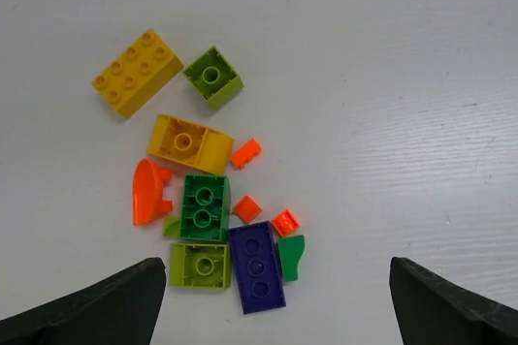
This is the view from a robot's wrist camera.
If someone blew on the yellow brick at pixel <146, 66> from the side facing away from the middle of the photo, which way would it drift in the image, left or right? right
Is the horizontal gap from the yellow brick at pixel <146, 66> to the left edge bigger than half the image width? no
Which sideways error, left or right from the camera's view, does the lime-green brick at pixel <211, 76> have when the gripper is the reference? left
